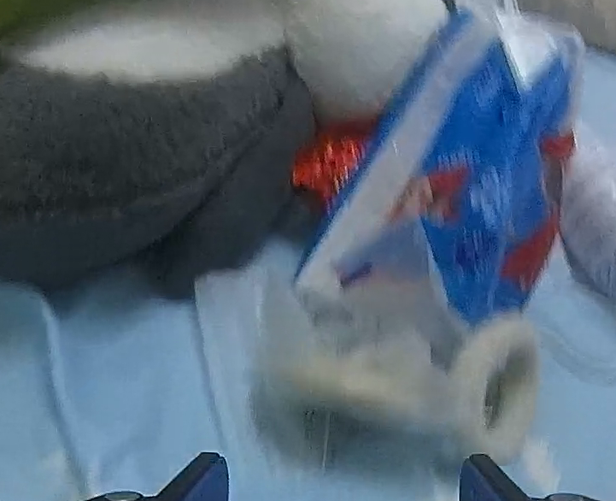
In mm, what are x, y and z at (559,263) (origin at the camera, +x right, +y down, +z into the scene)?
(135, 5, 328)

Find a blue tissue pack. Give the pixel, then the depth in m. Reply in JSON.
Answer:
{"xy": [459, 176], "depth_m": 0.234}

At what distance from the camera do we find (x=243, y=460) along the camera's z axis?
19.8 cm

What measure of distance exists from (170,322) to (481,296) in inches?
4.42

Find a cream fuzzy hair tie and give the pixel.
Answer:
(497, 381)

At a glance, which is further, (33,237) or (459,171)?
(459,171)

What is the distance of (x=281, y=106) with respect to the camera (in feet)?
0.807

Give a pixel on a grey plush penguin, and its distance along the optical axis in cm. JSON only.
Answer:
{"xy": [91, 159], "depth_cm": 18.2}

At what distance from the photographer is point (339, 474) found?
205 millimetres

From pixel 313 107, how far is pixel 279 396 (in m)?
0.119

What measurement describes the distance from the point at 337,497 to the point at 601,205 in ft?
0.706

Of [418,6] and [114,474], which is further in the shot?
[418,6]

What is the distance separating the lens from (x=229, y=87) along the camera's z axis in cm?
21.8

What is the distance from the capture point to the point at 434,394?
0.204 m

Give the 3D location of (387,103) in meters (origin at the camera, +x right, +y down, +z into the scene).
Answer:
(0.032, -0.061, 0.258)

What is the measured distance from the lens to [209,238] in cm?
22.9

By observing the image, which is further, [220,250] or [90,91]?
[220,250]

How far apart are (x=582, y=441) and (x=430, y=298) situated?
0.335 feet

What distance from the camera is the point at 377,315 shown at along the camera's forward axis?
0.235m

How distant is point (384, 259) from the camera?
232 mm
